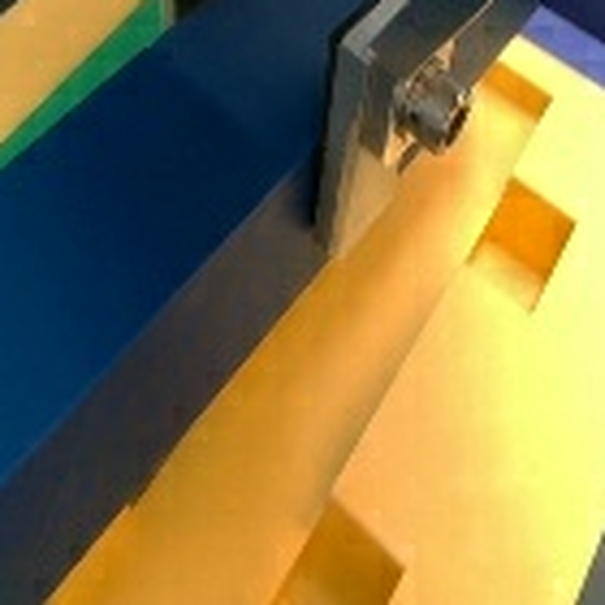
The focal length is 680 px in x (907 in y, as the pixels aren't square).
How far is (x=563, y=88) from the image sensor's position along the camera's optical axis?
0.243 meters

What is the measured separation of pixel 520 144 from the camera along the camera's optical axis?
9.64 inches

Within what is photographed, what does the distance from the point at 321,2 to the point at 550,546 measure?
11.4 cm

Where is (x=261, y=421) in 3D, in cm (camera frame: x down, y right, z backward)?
(2.5, -1.2, -19.3)

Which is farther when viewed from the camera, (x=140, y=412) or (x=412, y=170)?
(x=412, y=170)

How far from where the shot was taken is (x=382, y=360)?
205 millimetres

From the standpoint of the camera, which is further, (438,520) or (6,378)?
(438,520)

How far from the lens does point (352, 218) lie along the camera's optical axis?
0.128 m

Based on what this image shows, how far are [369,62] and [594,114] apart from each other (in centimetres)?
16.1

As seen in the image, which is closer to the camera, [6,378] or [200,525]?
[6,378]

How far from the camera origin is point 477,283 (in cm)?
20.7

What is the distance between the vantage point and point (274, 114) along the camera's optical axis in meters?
0.125

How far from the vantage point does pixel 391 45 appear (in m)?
0.107

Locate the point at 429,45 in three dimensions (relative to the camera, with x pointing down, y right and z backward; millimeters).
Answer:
(-30, 20, -108)

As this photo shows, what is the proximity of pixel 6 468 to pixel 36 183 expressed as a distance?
0.126 feet

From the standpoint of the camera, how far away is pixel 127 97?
0.398ft

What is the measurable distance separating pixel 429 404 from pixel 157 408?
0.094 metres

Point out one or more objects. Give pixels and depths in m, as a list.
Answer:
- board [512, 451]: 0.186 m
